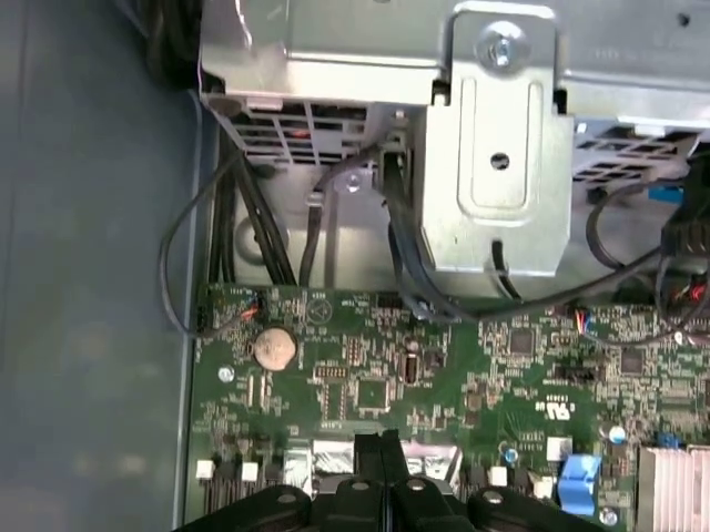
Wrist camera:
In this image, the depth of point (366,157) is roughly 19.3cm.
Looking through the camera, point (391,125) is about 15.9cm away.
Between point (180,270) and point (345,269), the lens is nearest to point (180,270).
